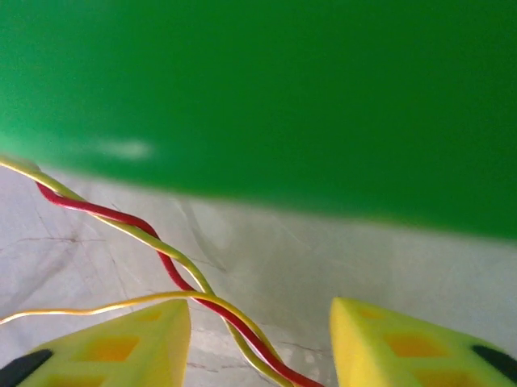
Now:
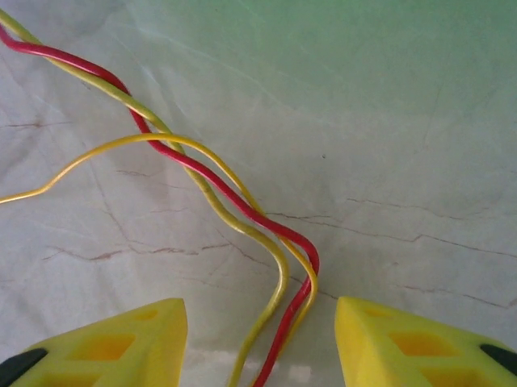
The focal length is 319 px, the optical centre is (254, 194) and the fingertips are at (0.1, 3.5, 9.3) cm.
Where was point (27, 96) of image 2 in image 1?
[64, 212]
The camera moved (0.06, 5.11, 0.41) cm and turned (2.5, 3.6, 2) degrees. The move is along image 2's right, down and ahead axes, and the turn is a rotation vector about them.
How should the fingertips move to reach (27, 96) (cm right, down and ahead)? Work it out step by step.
Same point in image 1: (64, 212)
Lens distortion: small
Corrected for the turn = (64, 212) rotated by (-2.5, -3.6, -2) degrees = (36, 234)
Parallax in y = 234 - 96 = 138 px
Pixels from centre = 234 - 194 = 40 px
Depth = (focal length × move down - pixels from centre × move ahead) / parallax = (319 × 5.11 - 40 × 0.41) / 138 = (1630.09 - 16.4) / 138 = 1613.69 / 138 = 11.7 cm
Right of the camera = (x - centre x) × depth / focal length = (27 - 254) × 11.7 / 319 = -8.3 cm
Down from the camera = (y - centre y) × depth / focal length = (96 - 194) × 11.7 / 319 = -3.6 cm
From the fingertips = (right, down, depth) - fingertips = (-8.3, -3.6, 11.7) - (0.1, 3.5, 9.3) = (-8.4, -7.1, 2.4) cm
Would closing now pinch that exact spot? no
